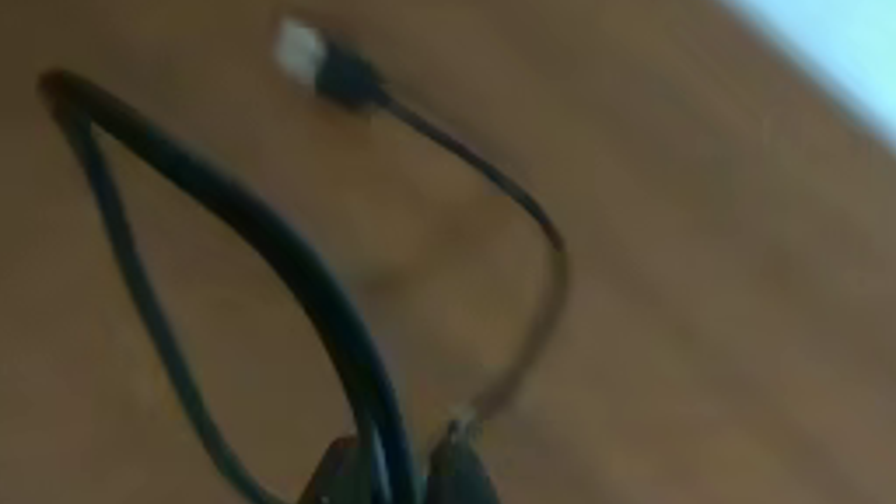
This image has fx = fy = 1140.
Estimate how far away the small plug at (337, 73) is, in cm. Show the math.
Real size ≈ 3.5 cm
Opposite edges: (276, 39), (383, 98)
Size in the image = √((383 - 276)² + (98 - 39)²) = 122 px
Depth = focal length × real size / size in the image = 1140 × 3.5 / 122 = 32.7 cm
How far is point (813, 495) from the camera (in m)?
0.303
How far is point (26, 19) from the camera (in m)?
0.305
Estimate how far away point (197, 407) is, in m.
0.272
